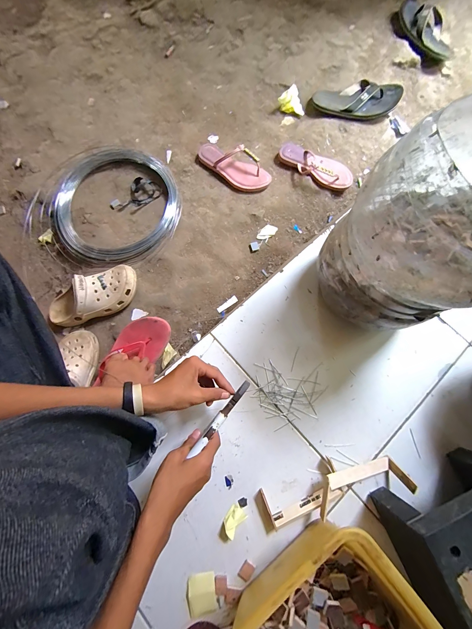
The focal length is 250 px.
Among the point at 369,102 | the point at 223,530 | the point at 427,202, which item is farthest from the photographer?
the point at 369,102

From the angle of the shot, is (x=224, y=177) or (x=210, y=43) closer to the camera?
(x=224, y=177)

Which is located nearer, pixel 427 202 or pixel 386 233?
pixel 427 202

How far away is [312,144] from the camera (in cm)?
75.3

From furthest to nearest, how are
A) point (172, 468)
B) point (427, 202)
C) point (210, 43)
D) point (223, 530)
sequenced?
point (210, 43) > point (223, 530) > point (172, 468) > point (427, 202)

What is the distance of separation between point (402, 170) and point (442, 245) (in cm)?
9.6

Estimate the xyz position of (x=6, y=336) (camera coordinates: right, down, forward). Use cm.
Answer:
(-33.6, 3.3, 36.7)

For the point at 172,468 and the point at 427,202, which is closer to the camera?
the point at 427,202

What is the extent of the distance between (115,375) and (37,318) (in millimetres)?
168

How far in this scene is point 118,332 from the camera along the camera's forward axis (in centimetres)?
63.4

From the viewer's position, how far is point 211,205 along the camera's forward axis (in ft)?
2.35

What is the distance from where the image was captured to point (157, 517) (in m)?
0.33

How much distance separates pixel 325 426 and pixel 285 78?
3.313 ft

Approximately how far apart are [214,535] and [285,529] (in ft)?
0.42

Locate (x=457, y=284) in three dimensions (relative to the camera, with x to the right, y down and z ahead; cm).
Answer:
(25.0, -3.4, 28.2)

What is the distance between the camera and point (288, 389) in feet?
1.67

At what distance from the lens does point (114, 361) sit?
0.50 metres

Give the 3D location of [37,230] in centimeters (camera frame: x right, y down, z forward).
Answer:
(-56.7, -24.1, 71.6)

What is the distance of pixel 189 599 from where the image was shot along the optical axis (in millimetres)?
419

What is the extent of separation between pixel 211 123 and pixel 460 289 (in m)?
0.80

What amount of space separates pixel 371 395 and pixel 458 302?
0.27m

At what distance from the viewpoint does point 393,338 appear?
1.762 ft

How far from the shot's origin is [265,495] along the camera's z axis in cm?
46.1
